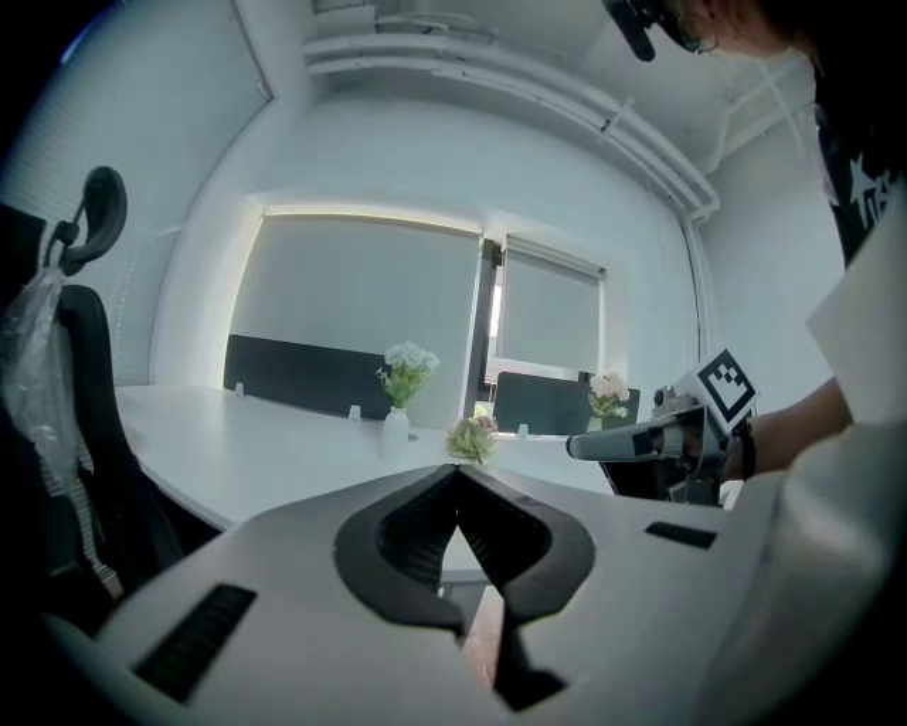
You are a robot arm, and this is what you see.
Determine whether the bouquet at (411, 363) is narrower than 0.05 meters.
nope
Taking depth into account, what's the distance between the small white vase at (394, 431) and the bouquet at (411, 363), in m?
That's roughly 0.162 meters.
